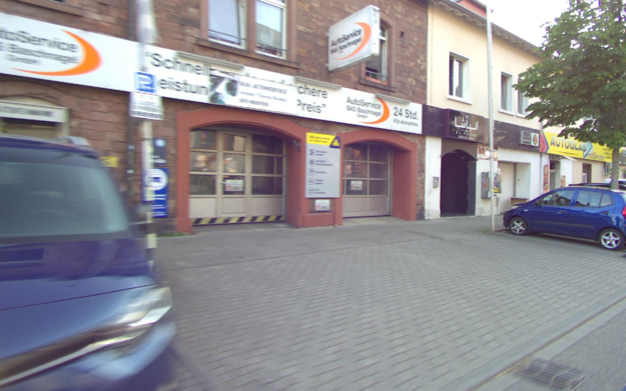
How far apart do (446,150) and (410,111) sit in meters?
2.41

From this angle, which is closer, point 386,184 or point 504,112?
point 386,184

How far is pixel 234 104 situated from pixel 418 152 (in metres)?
7.00

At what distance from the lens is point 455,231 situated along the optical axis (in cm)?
1083

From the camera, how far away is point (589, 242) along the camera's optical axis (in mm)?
10145

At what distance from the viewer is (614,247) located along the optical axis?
372 inches

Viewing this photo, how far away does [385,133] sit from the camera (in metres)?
12.5

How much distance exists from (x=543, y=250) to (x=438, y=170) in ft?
19.3

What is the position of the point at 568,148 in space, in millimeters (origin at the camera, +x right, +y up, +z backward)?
(13708, 2405, -20141)

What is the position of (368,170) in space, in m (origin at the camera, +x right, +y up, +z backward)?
(2.31, 0.99, -15.94)

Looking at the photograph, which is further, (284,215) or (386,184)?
(386,184)

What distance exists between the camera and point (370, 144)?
13.5 metres

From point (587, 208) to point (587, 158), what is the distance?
15.2 metres

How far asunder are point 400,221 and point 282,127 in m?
5.02

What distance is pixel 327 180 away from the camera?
1116cm

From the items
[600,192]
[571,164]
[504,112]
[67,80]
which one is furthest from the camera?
[571,164]

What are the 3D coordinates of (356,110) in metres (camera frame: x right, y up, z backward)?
(1.31, 2.45, -11.51)

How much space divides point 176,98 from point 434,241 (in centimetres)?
674

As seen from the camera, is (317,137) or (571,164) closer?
(317,137)

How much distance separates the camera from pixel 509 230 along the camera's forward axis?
38.6 feet

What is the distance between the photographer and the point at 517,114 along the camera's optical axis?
1725 cm

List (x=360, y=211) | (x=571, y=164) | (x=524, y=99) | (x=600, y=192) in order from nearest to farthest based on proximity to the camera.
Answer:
(x=600, y=192), (x=360, y=211), (x=524, y=99), (x=571, y=164)

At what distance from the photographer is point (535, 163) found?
60.1ft
